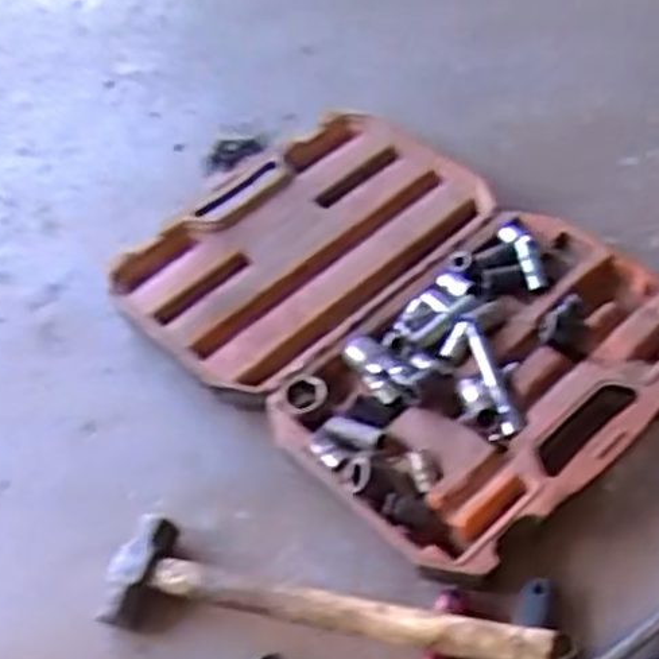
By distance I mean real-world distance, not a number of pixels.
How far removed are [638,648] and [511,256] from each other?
16.63 inches

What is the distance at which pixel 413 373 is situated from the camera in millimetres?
874

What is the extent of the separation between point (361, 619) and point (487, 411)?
0.22 metres

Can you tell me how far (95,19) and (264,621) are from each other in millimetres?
989

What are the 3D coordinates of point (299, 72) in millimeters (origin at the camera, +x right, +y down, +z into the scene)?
(-35, -337, 1268)

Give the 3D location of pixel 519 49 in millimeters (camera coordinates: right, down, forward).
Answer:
(272, -393, 1322)

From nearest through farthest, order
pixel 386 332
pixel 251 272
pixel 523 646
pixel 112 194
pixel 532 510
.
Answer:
pixel 523 646, pixel 532 510, pixel 386 332, pixel 251 272, pixel 112 194

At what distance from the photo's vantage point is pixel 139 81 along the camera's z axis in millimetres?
1330

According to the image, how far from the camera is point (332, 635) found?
0.74 metres

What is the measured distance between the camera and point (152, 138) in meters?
1.25

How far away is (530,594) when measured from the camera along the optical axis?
2.363ft

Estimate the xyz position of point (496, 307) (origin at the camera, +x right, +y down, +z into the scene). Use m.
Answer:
(0.168, -0.021, 0.910)

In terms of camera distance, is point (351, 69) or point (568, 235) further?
point (351, 69)

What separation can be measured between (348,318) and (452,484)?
22.4 centimetres

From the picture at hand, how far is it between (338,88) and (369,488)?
62.0 centimetres

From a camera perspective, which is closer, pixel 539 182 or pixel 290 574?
pixel 290 574

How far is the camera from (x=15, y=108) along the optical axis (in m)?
1.32

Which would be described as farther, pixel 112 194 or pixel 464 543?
pixel 112 194

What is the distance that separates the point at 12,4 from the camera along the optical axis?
1.46 meters

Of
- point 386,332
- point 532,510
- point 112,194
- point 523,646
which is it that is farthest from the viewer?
point 112,194

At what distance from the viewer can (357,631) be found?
0.72 m

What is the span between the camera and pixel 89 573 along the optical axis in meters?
0.85

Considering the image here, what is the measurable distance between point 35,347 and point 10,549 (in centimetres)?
24.3
